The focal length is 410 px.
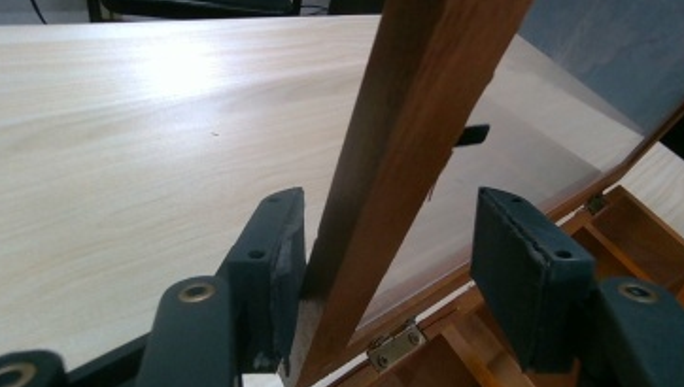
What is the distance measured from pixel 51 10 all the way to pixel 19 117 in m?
1.288

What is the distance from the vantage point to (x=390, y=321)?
13.6 cm

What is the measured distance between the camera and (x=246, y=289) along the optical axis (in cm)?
7.1

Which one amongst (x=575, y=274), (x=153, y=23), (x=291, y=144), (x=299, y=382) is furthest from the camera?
(x=153, y=23)

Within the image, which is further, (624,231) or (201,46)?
(201,46)

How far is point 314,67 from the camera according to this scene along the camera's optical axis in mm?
349

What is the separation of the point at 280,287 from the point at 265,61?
0.289m

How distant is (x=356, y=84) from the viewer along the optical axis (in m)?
0.351

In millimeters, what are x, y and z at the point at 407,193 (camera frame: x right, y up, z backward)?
(11, 0, -67)

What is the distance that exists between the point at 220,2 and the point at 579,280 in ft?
3.071

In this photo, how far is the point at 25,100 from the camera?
0.236 meters

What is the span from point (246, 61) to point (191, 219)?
6.36 inches

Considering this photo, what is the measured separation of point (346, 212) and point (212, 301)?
0.025 metres

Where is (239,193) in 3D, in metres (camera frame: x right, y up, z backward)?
(-0.060, 0.000, -0.238)

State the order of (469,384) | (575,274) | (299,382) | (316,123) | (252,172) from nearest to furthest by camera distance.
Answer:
1. (575,274)
2. (299,382)
3. (469,384)
4. (252,172)
5. (316,123)

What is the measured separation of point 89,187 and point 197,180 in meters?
0.053

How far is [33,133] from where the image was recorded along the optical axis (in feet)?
0.733

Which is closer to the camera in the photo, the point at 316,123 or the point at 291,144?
the point at 291,144

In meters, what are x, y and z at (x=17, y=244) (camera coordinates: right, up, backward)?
(-0.144, -0.023, -0.183)

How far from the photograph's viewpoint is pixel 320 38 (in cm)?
38.3

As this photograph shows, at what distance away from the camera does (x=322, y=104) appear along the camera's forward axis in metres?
0.317

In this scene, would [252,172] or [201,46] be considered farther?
[201,46]

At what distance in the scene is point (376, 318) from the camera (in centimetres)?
12.2
